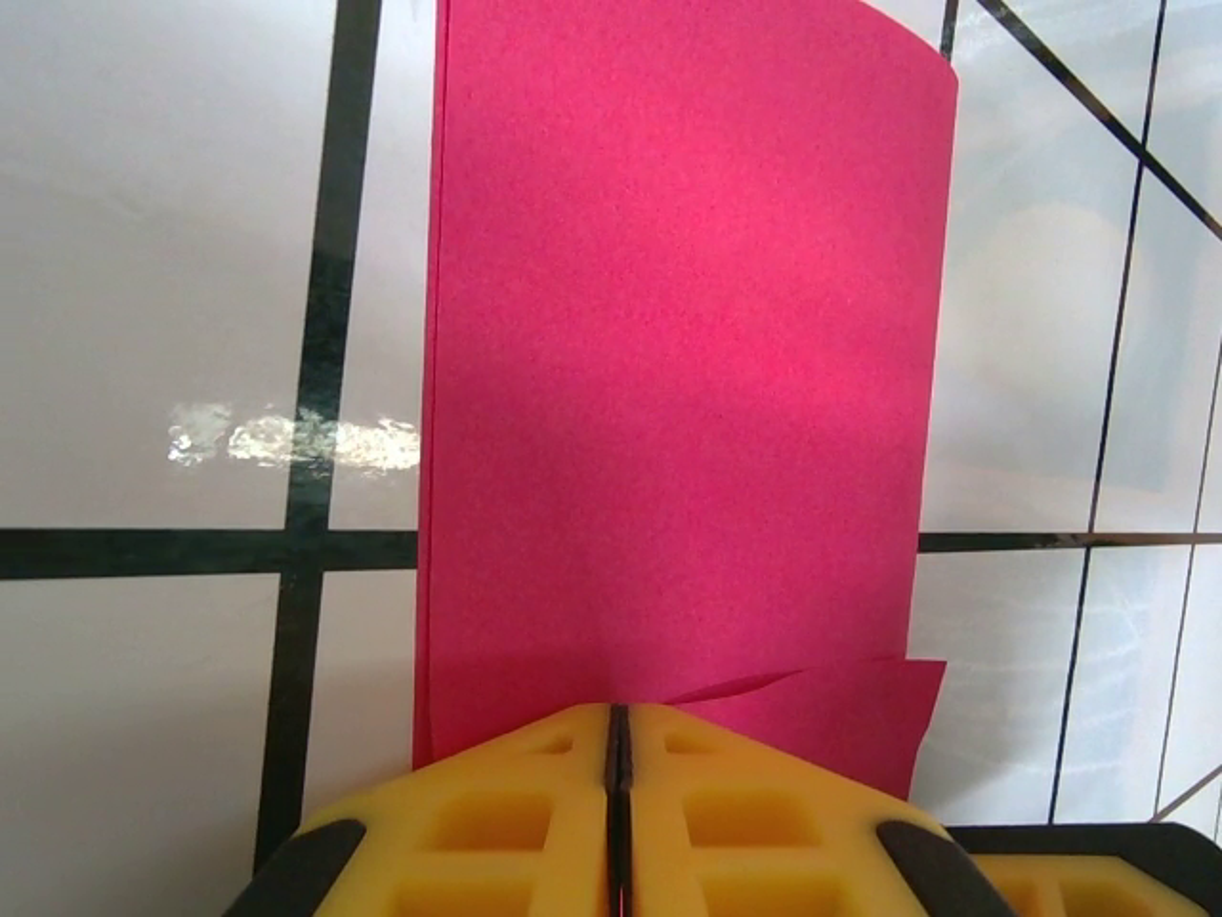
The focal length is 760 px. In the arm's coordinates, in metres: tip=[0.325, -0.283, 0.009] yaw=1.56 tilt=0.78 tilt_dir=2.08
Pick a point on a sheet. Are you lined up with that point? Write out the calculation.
Sheet: at (688, 383)
Going straight down, the gripper lands at: (606, 731)
Error right in the image ~ 0.013 m
Error up in the image ~ 0.043 m
Image right, in the arm's axes = (cos(yaw), sin(yaw)) = (cos(1.56), sin(1.56)) = (0.011, 1.000)
Image up, in the arm's axes = (-sin(yaw), cos(yaw)) = (-1.000, 0.011)
Move = error right * image right + error up * image up = 0.013 * (0.011, 1.000) + 0.043 * (-1.000, 0.011) = (-0.043, 0.013) m
Goal = tip + move = (0.325, -0.283) + (-0.043, 0.013) = (0.282, -0.270) m
Distance to move = sqrt((-0.043)**2 + 0.013**2) = 0.045 m
Lined up (within 0.02 m)? 0.045 >= 0.02, so no
